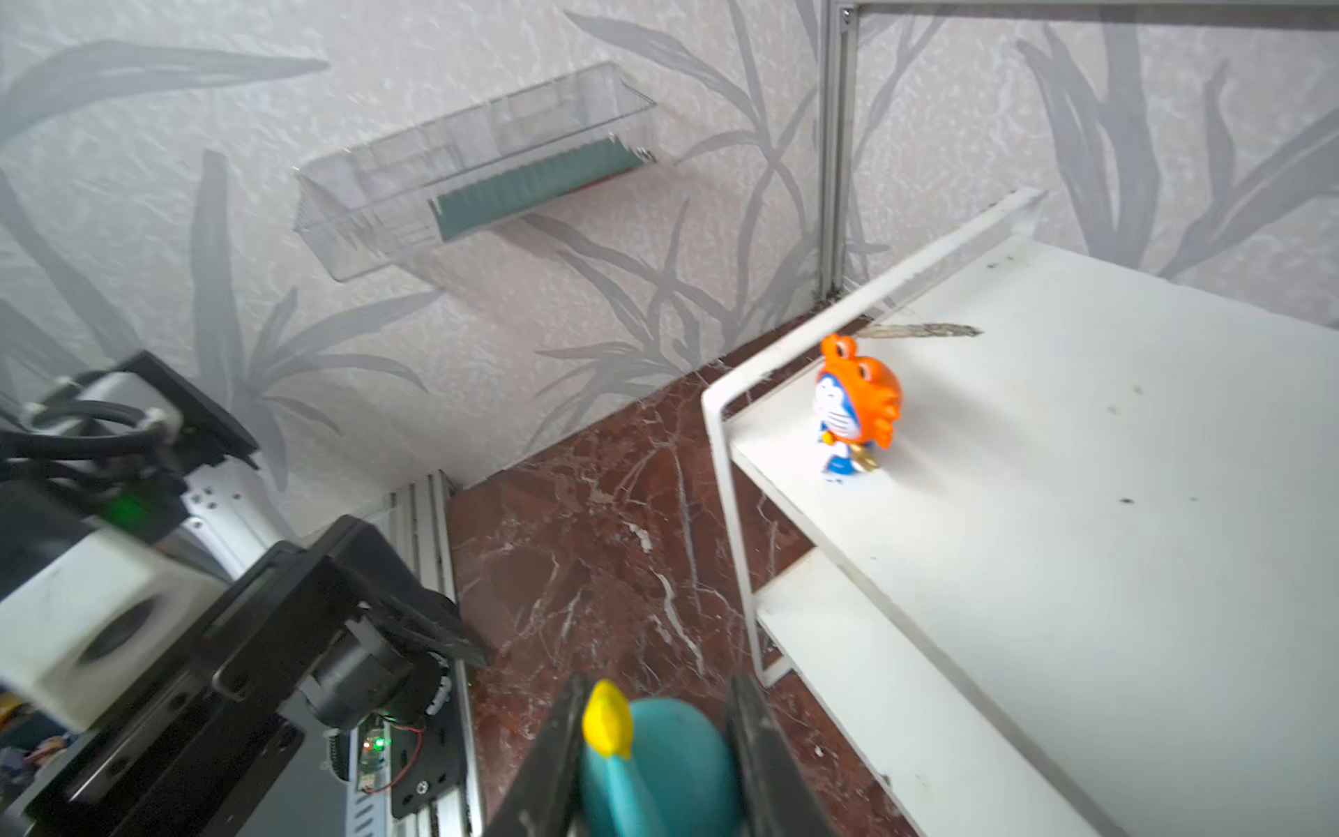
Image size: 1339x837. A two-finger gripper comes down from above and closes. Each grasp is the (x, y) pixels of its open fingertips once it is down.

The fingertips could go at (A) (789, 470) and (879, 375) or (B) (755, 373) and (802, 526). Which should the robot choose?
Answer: A

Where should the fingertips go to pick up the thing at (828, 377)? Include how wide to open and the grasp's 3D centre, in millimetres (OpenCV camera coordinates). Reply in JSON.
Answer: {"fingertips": [[814, 361], [875, 513]], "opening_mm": 72, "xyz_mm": [69, 2, 173]}

